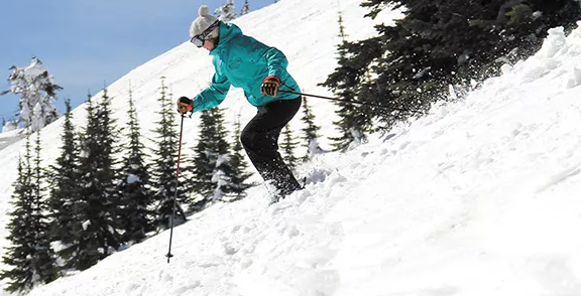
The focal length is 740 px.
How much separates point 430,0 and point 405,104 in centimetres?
230

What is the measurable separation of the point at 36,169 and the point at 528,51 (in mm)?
33889

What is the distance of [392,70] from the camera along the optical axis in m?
14.8

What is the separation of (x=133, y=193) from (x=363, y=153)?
94.5ft

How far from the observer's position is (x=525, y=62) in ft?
33.4

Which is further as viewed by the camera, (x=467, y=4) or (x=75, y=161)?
(x=75, y=161)

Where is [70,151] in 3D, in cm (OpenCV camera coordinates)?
(-1196, 21, 3905)

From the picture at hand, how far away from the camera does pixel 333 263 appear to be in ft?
18.0

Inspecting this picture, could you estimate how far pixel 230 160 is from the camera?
41.8m

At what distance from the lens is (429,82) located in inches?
524

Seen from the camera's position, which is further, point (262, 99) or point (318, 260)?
point (262, 99)

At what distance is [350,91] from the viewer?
1555 cm

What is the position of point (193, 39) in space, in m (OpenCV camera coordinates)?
(-1.19, -1.33, 8.93)

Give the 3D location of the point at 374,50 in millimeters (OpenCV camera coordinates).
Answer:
(1700, -1983, 15179)

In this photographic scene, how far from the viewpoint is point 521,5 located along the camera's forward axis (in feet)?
40.8

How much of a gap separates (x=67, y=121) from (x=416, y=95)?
105ft

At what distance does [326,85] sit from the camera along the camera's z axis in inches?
593

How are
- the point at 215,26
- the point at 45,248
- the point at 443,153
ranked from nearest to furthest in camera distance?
the point at 443,153 < the point at 215,26 < the point at 45,248

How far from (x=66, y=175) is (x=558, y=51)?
32406mm

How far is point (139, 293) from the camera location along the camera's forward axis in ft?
27.4

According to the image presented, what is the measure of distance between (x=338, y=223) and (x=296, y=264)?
850 mm

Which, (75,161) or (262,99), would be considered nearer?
(262,99)

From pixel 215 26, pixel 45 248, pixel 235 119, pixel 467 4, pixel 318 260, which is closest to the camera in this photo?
pixel 318 260
